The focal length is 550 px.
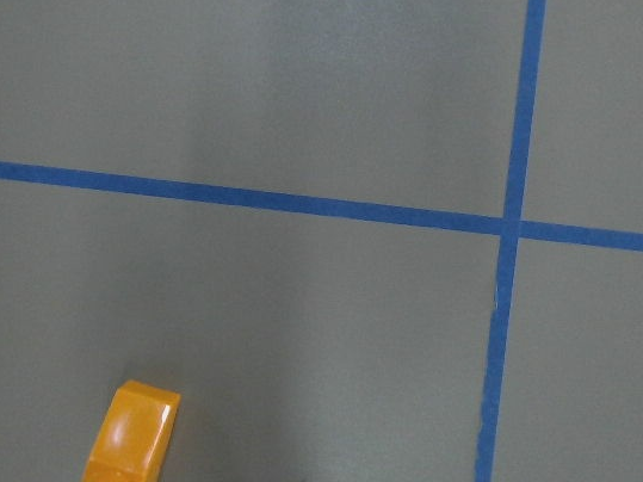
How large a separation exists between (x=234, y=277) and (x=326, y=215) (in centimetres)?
6.2

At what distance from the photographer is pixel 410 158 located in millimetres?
309

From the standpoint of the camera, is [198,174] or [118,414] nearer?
[118,414]

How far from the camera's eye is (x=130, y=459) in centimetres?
27.6

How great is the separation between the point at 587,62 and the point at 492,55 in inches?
2.08

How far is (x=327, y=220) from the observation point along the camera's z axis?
1.016ft

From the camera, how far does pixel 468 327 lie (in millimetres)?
311

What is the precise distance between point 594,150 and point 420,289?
0.404ft

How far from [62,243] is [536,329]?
27.0 centimetres

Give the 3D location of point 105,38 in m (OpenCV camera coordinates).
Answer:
(-0.123, -0.115, 0.307)

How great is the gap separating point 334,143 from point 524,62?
4.51 inches

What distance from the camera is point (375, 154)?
1.014 ft

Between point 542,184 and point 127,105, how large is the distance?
237mm

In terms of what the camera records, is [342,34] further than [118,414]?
Yes

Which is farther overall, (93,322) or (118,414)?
(93,322)

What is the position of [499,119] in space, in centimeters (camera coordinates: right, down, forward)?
(9.9, -6.8, 30.9)

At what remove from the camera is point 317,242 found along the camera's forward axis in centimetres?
31.0

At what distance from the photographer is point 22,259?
30.9 cm

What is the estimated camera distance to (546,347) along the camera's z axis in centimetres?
31.2

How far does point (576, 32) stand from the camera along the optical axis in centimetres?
30.8

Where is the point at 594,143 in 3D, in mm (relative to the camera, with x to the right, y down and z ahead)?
(151, -54, 310)
